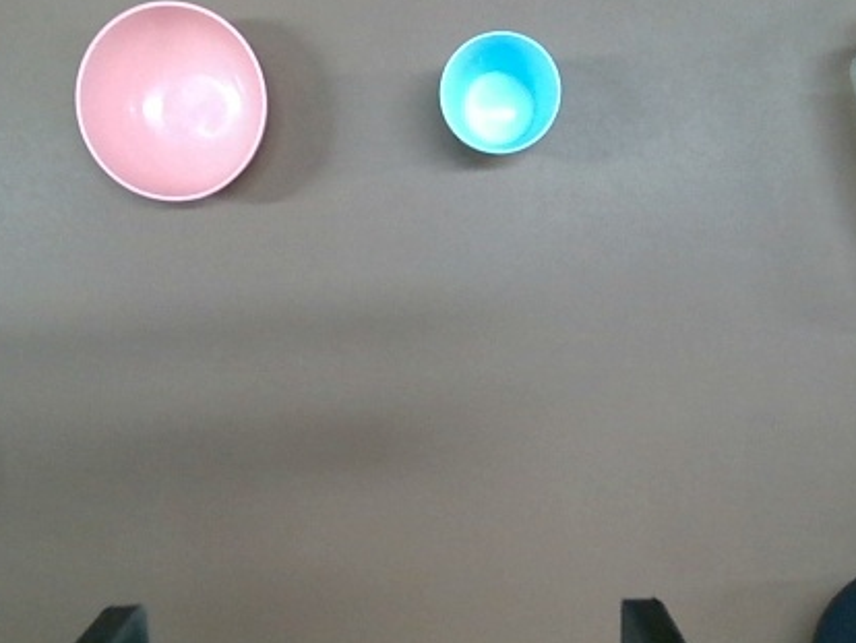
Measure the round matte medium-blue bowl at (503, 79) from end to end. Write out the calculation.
True span ≈ 8.5 cm
Opposite edges: (500, 32), (500, 154)
Apparent span = 154 − 32 = 122 px
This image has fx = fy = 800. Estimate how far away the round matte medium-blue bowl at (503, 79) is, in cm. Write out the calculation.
Depth = focal length × true span / apparent span = 800 × 8.5 / 122 = 55.7 cm
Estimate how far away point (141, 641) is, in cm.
14.7
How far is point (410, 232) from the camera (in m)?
0.602
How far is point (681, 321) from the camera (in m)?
0.598
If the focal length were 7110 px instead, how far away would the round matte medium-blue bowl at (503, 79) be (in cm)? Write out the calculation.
Depth = focal length × true span / apparent span = 7110 × 8.5 / 122 = 495.4 cm
